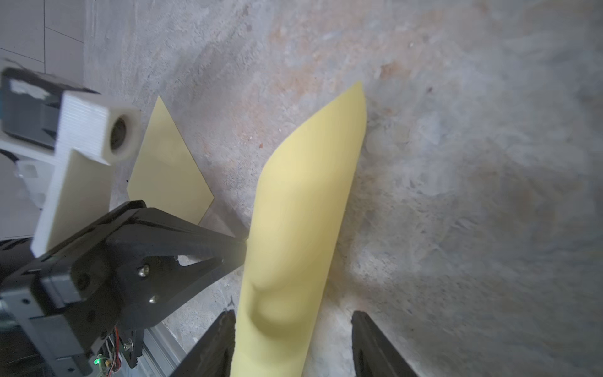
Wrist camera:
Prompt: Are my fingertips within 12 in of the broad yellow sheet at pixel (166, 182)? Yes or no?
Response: yes

